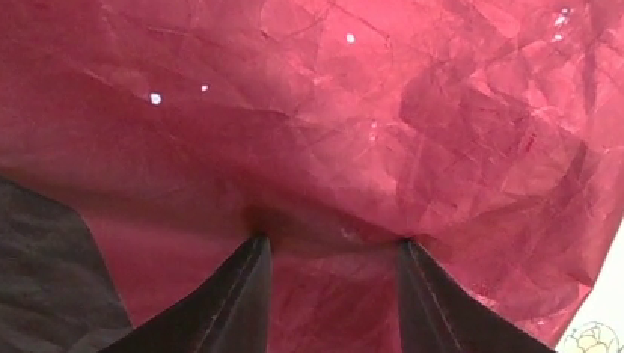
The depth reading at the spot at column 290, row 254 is 14.7 cm.
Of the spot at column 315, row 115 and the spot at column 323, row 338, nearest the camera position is the spot at column 315, row 115.
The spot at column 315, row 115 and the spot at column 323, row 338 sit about 5.5 cm from each other.
